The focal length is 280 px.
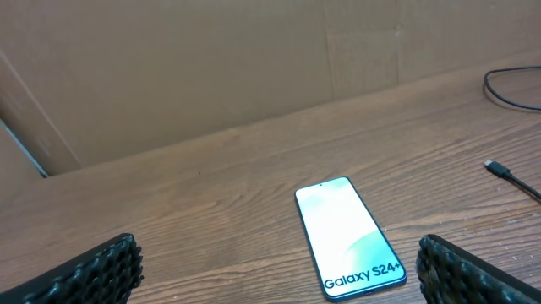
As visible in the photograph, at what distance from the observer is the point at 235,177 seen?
44.9 cm

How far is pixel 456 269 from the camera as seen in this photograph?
0.228 ft

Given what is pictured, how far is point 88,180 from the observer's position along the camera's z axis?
580 millimetres

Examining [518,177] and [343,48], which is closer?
[518,177]

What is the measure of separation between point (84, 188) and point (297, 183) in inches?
17.35

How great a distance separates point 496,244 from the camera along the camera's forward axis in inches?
9.79

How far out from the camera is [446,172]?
0.341 meters

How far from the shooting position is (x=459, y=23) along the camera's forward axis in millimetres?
559

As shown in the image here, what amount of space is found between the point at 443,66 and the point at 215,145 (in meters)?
0.527

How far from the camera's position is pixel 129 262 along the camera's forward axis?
0.303 ft

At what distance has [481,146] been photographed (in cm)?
36.7

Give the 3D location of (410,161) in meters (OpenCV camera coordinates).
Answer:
(0.191, 0.013, 0.376)

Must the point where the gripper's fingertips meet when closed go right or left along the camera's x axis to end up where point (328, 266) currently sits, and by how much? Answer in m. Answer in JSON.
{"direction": "right", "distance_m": 0.056}

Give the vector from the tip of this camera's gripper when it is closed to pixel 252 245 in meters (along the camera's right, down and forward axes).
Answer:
(-0.021, 0.074, 0.223)

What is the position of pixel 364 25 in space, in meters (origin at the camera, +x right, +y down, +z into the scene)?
(0.187, -0.254, 0.547)

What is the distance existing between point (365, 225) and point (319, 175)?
120 millimetres

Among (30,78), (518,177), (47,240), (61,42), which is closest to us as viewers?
(518,177)

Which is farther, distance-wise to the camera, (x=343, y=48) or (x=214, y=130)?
(x=214, y=130)

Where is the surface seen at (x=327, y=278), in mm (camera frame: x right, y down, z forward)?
(52, 116, 253)

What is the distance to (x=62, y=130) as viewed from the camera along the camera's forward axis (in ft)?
2.136

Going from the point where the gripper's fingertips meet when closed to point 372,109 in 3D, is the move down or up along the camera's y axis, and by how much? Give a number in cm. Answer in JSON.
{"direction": "up", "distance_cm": 11.9}

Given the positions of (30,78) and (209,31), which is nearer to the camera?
(209,31)

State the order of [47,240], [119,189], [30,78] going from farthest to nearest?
1. [30,78]
2. [119,189]
3. [47,240]

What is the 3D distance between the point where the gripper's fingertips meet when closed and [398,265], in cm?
20.0

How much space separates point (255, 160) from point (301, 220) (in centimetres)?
17.3

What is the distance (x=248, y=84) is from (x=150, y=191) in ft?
0.965

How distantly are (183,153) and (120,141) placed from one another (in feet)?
0.671
